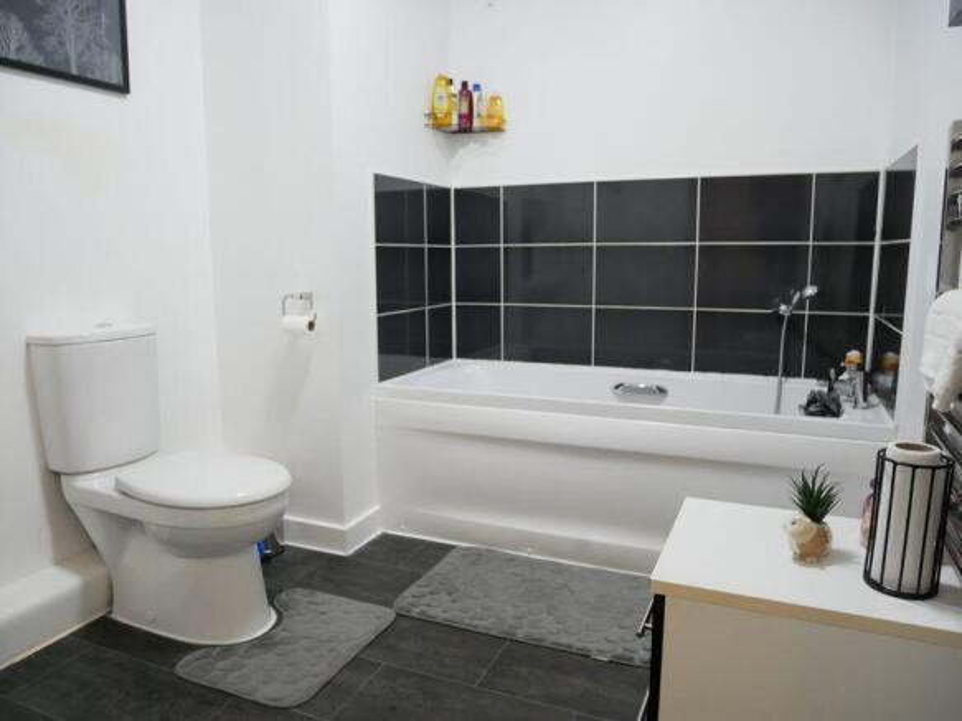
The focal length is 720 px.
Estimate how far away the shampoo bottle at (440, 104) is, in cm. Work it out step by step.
Edges: (444, 74), (440, 129)
Physical size ≈ 21.8 cm
Size in the image = √((444 − 440)² + (129 − 74)²) = 55 px
Depth = focal length × physical size ÷ size in the image = 720 × 21.8 ÷ 55 = 285.4 cm
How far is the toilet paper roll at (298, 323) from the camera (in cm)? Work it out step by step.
Edges: (282, 324), (315, 324)
Physical size ≈ 11.0 cm
Size in the image = 315 − 282 = 33 px
Depth = focal length × physical size ÷ size in the image = 720 × 11.0 ÷ 33 = 240.0 cm
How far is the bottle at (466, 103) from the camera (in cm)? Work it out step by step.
Edges: (465, 80), (465, 132)
Physical size ≈ 21.4 cm
Size in the image = 132 − 80 = 52 px
Depth = focal length × physical size ÷ size in the image = 720 × 21.4 ÷ 52 = 296.3 cm
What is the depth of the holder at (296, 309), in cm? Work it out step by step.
Edges: (301, 291), (301, 332)
Physical size ≈ 13.6 cm
Size in the image = 332 − 291 = 41 px
Depth = focal length × physical size ÷ size in the image = 720 × 13.6 ÷ 41 = 238.8 cm
